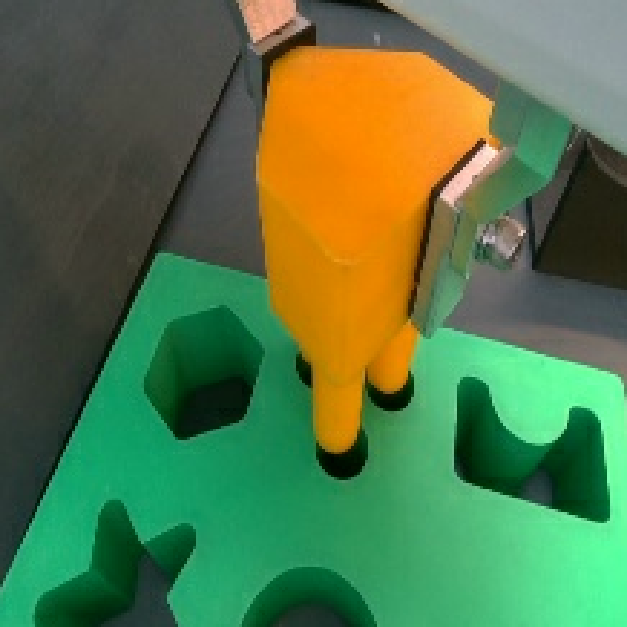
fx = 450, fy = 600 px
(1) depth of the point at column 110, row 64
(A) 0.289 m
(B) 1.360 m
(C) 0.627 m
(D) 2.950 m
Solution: (A) 0.289 m
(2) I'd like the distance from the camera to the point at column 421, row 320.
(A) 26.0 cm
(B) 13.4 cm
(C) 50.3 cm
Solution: (B) 13.4 cm
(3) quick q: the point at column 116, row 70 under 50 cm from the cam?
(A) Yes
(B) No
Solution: (A) Yes
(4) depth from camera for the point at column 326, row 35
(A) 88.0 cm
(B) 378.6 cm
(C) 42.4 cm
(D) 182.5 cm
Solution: (C) 42.4 cm
